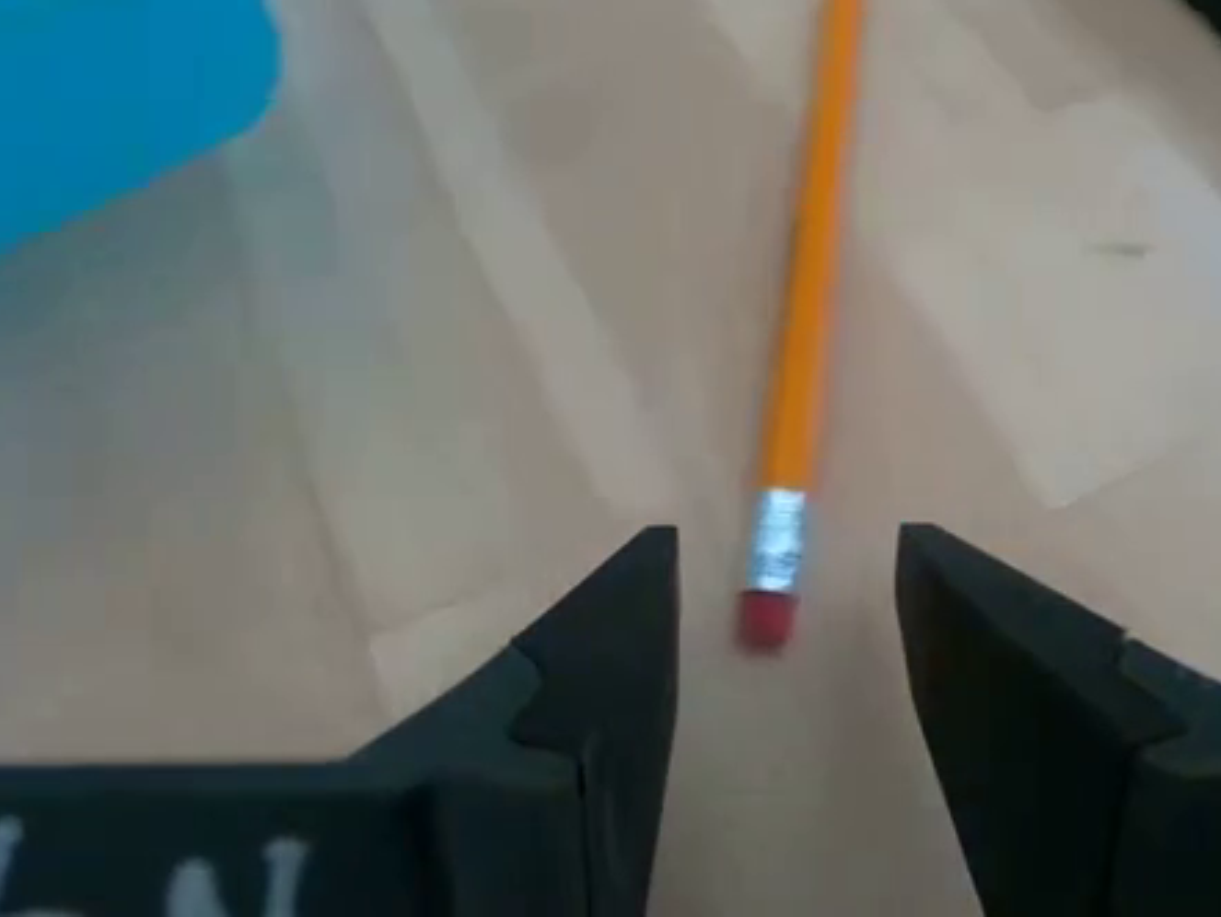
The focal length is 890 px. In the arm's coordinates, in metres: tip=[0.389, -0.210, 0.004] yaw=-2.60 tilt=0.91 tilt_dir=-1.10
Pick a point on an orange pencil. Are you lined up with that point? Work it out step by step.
Orange pencil: pixel (794, 393)
Spot straight below the gripper: (794, 595)
Error right in the image: about 0.001 m
Error up in the image: about 0.031 m
Image right, in the arm's axes = (cos(yaw), sin(yaw)) = (cos(-2.60), sin(-2.60)) = (-0.857, -0.516)
Image up, in the arm's axes = (-sin(yaw), cos(yaw)) = (0.516, -0.857)
Move = error right * image right + error up * image up = 0.001 * (-0.857, -0.516) + 0.031 * (0.516, -0.857) = (0.015, -0.027) m
New position = tip + move = (0.389, -0.210) + (0.015, -0.027) = (0.404, -0.237) m
Distance to move = sqrt(0.015^2 + (-0.027)^2) = 0.031 m
Lined up (within 0.02 m)? 0.031 >= 0.02, so no
